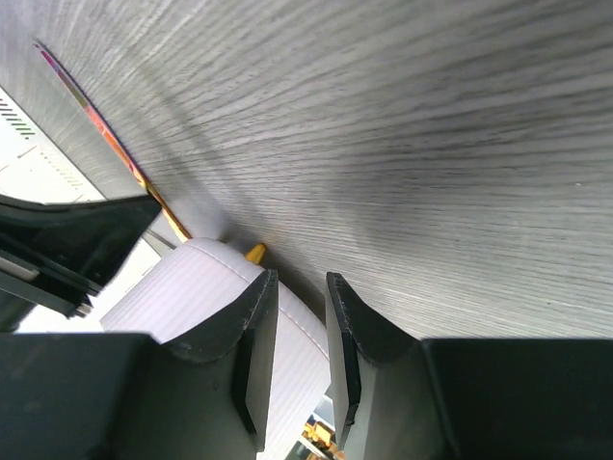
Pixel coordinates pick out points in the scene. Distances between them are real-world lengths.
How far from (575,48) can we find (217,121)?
12.6 cm

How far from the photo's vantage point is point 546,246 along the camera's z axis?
0.094 metres

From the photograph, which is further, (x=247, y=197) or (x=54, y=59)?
(x=54, y=59)

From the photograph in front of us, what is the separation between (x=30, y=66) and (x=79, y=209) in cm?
11.1

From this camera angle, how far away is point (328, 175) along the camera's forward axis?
0.132 meters

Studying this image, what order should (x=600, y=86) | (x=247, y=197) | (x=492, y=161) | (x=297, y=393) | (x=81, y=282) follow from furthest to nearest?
(x=81, y=282), (x=297, y=393), (x=247, y=197), (x=492, y=161), (x=600, y=86)

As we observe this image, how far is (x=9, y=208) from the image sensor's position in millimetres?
241

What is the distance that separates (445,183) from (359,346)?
5.3 centimetres

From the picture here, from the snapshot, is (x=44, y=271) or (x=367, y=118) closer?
(x=367, y=118)

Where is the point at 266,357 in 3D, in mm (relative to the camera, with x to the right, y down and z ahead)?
(-11, 35, 105)

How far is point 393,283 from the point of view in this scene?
162 millimetres

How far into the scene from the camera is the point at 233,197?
0.681ft

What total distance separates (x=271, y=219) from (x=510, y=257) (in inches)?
4.70

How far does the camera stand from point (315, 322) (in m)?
0.231

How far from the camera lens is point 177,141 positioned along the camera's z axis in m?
0.199

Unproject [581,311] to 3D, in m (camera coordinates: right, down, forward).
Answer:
(0.076, 0.023, 0.103)

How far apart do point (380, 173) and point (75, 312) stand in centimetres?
25.4

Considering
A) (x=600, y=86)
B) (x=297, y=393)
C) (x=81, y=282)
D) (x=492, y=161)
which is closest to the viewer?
(x=600, y=86)

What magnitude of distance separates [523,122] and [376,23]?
0.120ft

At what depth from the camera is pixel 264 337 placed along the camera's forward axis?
101 mm

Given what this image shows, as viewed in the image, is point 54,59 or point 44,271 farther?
point 44,271

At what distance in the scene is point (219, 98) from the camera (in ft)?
0.464

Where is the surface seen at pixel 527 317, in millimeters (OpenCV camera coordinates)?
(71, 28, 120)
